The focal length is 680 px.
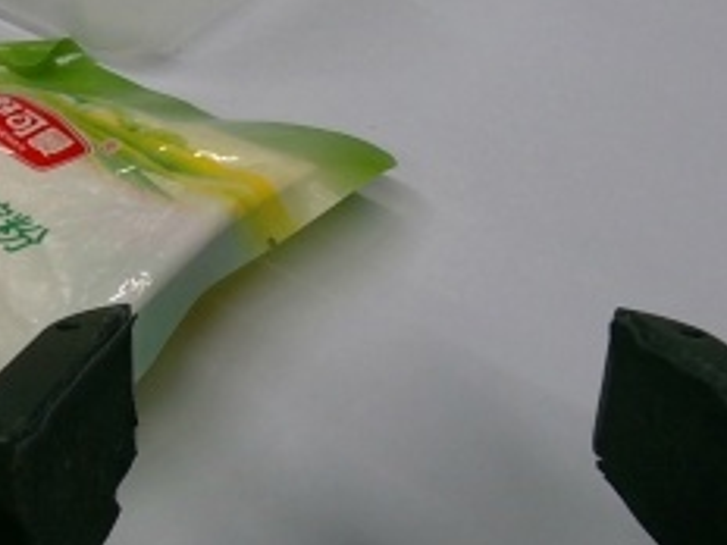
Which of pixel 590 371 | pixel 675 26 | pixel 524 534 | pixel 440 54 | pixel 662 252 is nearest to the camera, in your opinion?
pixel 524 534

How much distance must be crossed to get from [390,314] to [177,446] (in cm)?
6.2

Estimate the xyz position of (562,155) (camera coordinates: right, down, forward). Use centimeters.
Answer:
(6.2, -3.7, 22.2)

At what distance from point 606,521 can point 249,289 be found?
98mm

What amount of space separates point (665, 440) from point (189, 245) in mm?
107

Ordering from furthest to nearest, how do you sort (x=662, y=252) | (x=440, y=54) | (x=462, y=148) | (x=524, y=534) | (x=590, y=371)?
(x=440, y=54) → (x=462, y=148) → (x=662, y=252) → (x=590, y=371) → (x=524, y=534)

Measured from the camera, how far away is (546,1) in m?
0.28

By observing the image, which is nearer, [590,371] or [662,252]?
[590,371]

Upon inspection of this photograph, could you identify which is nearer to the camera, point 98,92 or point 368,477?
point 368,477

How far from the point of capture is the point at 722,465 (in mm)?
77

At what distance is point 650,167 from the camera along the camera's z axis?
0.22 meters

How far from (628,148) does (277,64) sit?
0.399 feet

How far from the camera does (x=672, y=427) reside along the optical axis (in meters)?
0.08

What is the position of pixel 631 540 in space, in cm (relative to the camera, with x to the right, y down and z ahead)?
(5.4, 5.4, 14.1)

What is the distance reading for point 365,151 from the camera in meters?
0.20

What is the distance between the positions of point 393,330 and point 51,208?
88mm

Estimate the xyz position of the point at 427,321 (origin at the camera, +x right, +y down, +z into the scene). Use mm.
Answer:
(16, 12, 174)

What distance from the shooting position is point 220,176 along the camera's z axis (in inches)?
6.85

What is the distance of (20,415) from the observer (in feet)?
0.21

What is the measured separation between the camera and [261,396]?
0.513 feet

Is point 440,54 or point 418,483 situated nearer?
point 418,483

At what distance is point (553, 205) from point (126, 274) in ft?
0.41

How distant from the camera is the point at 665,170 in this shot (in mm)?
220
